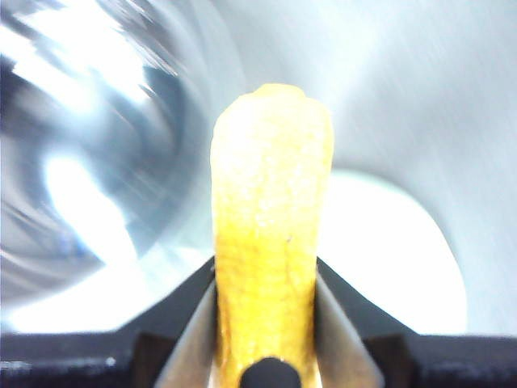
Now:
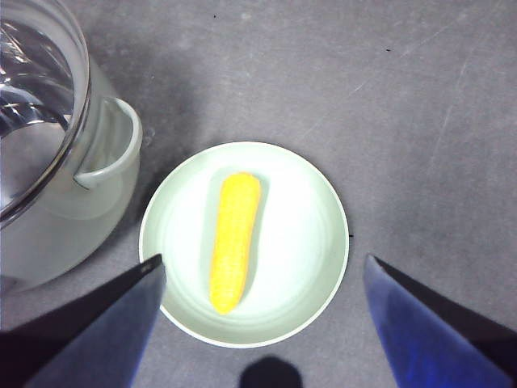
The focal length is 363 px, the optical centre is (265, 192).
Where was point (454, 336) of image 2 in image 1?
on the gripper
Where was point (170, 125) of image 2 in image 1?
hidden
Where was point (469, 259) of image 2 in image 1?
out of view
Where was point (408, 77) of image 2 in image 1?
out of view
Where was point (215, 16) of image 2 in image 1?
out of view
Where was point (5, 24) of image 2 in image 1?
out of view
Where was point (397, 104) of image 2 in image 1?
out of view
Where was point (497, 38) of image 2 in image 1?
out of view
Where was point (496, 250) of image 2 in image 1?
out of view
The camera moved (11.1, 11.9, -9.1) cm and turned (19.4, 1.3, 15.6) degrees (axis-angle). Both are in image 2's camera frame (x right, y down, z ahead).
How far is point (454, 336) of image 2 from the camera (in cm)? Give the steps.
Match in image 1: it moves with the camera, so can't triangulate
Depth by eye ≈ 8.1 cm
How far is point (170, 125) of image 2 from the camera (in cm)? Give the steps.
Match in image 1: hidden, so can't triangulate
Depth by eye ≈ 42.7 cm
